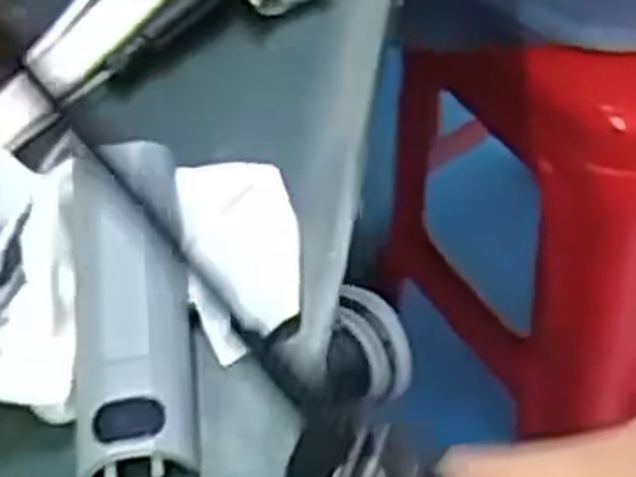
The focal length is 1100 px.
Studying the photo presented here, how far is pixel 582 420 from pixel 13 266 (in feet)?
2.357

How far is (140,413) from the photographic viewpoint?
1.011ft

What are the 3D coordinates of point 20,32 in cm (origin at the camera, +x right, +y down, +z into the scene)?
(-11.7, -8.1, 43.2)

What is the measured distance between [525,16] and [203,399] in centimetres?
51.9

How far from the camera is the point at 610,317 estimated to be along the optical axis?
0.901 m

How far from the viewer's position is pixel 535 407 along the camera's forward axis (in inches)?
38.91

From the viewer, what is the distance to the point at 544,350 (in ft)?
3.093

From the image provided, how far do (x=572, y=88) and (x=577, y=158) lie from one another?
51 millimetres

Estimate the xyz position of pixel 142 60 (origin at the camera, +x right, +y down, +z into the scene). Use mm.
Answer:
(-64, -65, 401)

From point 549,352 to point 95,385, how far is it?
68.5cm

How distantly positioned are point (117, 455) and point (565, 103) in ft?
1.854

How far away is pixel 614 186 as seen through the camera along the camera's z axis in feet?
2.618

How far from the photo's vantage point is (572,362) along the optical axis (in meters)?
0.941

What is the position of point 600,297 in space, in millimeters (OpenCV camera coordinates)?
(229, 48, 889)

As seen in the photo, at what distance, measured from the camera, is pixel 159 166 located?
1.157 feet

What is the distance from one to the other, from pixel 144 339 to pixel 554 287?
2.093ft

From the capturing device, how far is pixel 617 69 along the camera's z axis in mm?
791

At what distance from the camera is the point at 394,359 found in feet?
2.215
